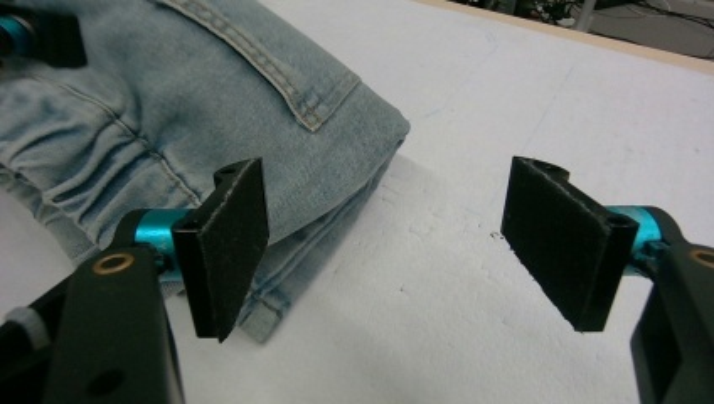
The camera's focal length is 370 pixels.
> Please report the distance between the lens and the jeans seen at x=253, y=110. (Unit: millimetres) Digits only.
199
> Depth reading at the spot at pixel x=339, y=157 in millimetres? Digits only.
200
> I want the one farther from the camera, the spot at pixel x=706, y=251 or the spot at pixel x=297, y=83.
spot at pixel x=297, y=83
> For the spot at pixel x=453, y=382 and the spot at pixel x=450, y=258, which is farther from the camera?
spot at pixel x=450, y=258
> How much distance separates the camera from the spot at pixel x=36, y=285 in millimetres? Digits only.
210
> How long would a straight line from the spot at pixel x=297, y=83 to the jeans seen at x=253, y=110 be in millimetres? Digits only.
28
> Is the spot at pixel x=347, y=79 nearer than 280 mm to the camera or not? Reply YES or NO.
YES
